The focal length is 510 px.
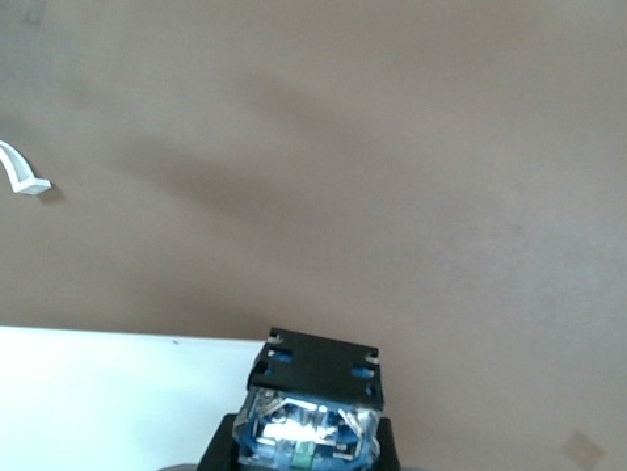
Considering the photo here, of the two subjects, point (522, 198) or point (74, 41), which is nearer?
point (522, 198)

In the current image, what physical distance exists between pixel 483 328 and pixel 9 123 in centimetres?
53.3

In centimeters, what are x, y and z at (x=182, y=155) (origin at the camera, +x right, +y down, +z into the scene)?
(-13.0, -8.0, 52.0)

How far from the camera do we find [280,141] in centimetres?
49.9

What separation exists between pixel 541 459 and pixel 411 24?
0.413 m

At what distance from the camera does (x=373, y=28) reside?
1.608 ft

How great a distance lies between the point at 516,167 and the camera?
0.448 m

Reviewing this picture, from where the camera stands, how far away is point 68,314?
0.532m

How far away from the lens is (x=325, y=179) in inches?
19.12

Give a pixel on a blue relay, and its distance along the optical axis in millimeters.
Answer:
(307, 455), 125 millimeters

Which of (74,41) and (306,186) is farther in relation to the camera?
(74,41)

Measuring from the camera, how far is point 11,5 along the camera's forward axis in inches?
22.87

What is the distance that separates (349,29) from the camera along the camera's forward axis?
49.5cm

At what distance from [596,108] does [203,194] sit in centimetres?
37.2

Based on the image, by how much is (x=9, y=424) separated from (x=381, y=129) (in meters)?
0.366

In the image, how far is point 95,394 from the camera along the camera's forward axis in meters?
0.287

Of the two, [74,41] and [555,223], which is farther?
[74,41]

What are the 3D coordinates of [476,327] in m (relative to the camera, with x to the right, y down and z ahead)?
(0.146, 0.082, 0.442)
